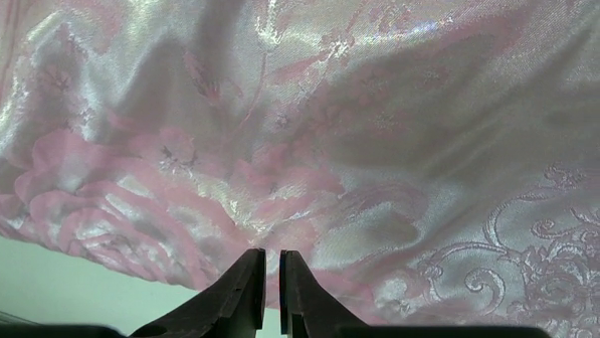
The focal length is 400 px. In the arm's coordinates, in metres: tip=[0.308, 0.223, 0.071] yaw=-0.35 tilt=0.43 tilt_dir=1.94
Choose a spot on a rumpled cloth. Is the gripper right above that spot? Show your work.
Rumpled cloth: at (309, 102)
Spot straight below the gripper: (306, 196)
Error right in the image ≈ 0.002 m
Error up in the image ≈ 0.049 m
Image right, in the arm's axes = (cos(yaw), sin(yaw)) = (cos(-0.35), sin(-0.35)) = (0.939, -0.343)
Image up, in the arm's axes = (-sin(yaw), cos(yaw)) = (0.343, 0.939)
Move = error right · image right + error up · image up = 0.002 · (0.939, -0.343) + 0.049 · (0.343, 0.939) = (0.019, 0.045) m
Goal = tip + move = (0.308, 0.223) + (0.019, 0.045) = (0.327, 0.268) m
Distance to move = √(0.019² + 0.045²) = 0.049 m
Lined up (within 0.02 m)? 0.049 ≥ 0.02, so no
